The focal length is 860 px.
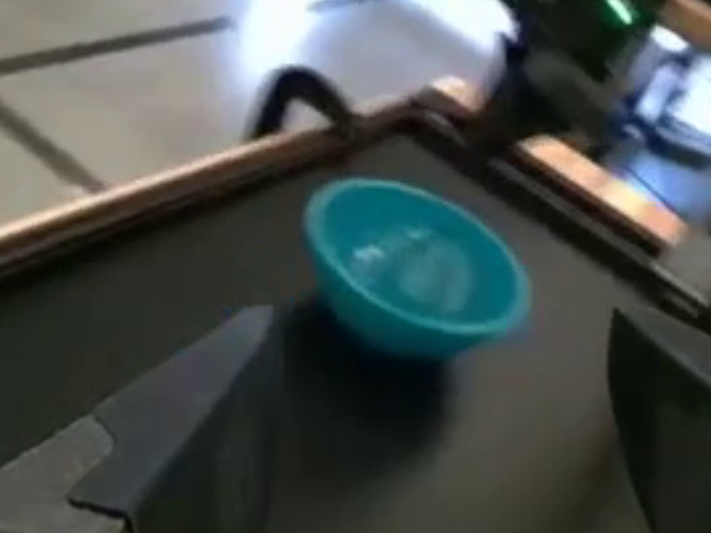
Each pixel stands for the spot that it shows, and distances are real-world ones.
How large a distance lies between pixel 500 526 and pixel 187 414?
0.47 meters

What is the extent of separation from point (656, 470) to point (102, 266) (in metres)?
0.52

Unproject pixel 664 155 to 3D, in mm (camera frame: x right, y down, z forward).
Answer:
(1198, -433, 3284)

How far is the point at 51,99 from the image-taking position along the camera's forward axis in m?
2.55

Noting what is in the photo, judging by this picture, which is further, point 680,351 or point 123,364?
point 123,364

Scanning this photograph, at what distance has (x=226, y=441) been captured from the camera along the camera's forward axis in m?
0.08

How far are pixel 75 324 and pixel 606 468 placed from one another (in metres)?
0.36

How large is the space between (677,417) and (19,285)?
0.50 m

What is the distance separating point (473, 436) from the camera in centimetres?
56.9

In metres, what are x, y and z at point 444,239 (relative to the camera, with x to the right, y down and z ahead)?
(0.068, -0.021, 0.652)

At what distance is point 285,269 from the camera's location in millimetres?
636

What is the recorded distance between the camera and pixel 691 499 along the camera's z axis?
0.281 ft

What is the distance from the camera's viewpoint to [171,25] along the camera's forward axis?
127.49 inches

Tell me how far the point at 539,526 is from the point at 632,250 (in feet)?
1.25

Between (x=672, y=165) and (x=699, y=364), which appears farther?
(x=672, y=165)

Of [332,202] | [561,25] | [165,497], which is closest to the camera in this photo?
[165,497]

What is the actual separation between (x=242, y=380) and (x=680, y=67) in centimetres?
343.8

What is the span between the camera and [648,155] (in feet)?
10.62

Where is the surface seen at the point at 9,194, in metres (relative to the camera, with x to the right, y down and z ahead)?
(-0.864, -0.181, 2.144)

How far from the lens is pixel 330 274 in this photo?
0.56 meters

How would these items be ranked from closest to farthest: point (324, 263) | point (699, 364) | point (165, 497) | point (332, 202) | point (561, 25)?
point (165, 497), point (699, 364), point (561, 25), point (324, 263), point (332, 202)

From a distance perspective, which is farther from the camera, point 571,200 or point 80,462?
point 571,200

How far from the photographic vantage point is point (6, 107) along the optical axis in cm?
242.9
